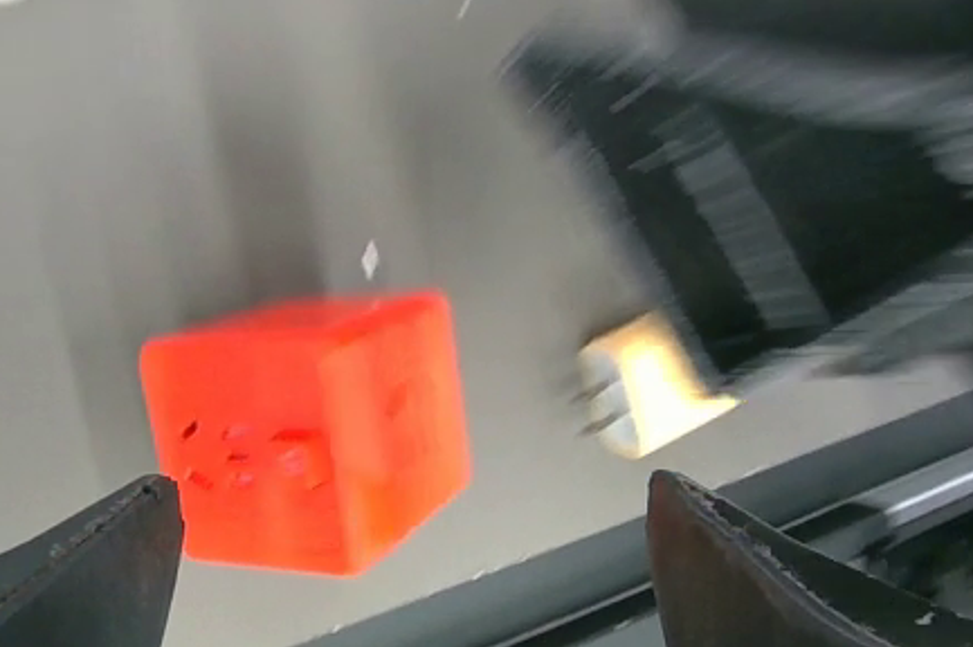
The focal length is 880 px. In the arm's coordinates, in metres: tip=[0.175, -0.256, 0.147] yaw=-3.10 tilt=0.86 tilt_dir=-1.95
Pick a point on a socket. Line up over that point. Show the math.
Socket: pixel (308, 432)
Where the gripper would land: (295, 438)
Offset right in the picture ≈ 0.003 m
Offset up in the picture ≈ 0.001 m
Picture right, in the arm's axes = (cos(yaw), sin(yaw)) = (cos(-3.10), sin(-3.10)) = (-0.999, -0.042)
Picture up, in the arm's axes = (-sin(yaw), cos(yaw)) = (0.042, -0.999)
Move = offset right × picture right + offset up × picture up = 0.003 × (-0.999, -0.042) + 0.001 × (0.042, -0.999) = (-0.003, -0.001) m
New position = tip + move = (0.175, -0.256) + (-0.003, -0.001) = (0.172, -0.257) m
Length of the move = √((-0.003)² + (-0.001)²) = 0.003 m
Lined up already (within 0.02 m)? 0.003 < 0.02, so yes
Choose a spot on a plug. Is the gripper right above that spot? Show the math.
Plug: pixel (646, 389)
Where the gripper would land: (295, 438)
Offset right in the picture ≈ 0.142 m
Offset up in the picture ≈ -0.001 m
Picture right, in the arm's axes = (cos(yaw), sin(yaw)) = (cos(-3.10), sin(-3.10)) = (-0.999, -0.042)
Picture up, in the arm's axes = (-sin(yaw), cos(yaw)) = (0.042, -0.999)
Move = offset right × picture right + offset up × picture up = 0.142 × (-0.999, -0.042) + (-0.001) × (0.042, -0.999) = (-0.142, -0.005) m
New position = tip + move = (0.175, -0.256) + (-0.142, -0.005) = (0.033, -0.261) m
Length of the move = √((-0.142)² + (-0.005)²) = 0.142 m
Lined up (within 0.02 m)? 0.142 ≥ 0.02, so no
